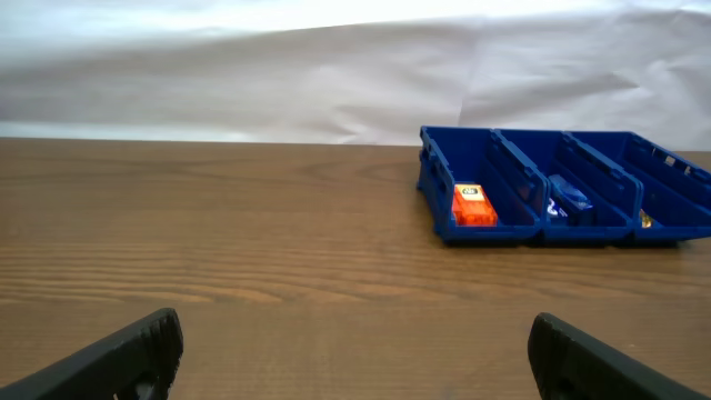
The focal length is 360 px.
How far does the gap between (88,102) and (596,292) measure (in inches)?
29.23

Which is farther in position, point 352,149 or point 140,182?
point 352,149

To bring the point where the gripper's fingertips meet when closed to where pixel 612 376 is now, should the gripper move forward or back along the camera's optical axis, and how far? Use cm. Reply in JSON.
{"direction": "back", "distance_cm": 3.2}

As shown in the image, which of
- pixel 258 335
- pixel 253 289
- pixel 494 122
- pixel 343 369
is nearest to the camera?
pixel 343 369

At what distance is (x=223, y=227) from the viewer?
1.365 ft

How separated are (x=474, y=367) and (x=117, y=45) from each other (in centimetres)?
62.8

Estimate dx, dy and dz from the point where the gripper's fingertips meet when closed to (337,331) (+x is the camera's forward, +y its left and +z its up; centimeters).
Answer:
(20.3, 0.9, -7.3)

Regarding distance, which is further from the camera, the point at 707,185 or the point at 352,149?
the point at 352,149

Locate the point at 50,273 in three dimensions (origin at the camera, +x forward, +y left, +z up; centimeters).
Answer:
(34.3, 28.6, -7.0)

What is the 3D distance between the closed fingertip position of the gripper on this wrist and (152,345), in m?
0.05

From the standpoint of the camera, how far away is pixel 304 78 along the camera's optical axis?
567 millimetres

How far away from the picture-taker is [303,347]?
0.29m

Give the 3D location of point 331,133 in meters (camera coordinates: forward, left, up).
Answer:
(0.617, 0.027, 0.115)

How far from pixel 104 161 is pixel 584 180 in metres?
0.67

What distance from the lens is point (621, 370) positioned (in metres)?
0.07

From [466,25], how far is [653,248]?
0.38 metres

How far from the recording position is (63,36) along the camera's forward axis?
52.7 cm

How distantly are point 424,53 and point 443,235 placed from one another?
1.013ft

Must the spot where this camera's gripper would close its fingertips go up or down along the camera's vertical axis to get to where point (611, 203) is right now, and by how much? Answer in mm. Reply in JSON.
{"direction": "up", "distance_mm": 33}

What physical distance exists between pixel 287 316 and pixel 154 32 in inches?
18.53

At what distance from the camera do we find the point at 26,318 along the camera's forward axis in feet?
0.98

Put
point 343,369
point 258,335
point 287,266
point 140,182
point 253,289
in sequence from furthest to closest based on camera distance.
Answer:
point 140,182 → point 287,266 → point 253,289 → point 258,335 → point 343,369

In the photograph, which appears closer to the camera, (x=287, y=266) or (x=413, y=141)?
(x=287, y=266)

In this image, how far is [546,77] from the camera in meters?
0.57

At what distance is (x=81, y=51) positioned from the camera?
538 mm

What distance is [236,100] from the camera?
583 millimetres

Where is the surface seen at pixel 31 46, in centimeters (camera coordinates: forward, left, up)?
(53.3, 47.1, 23.1)
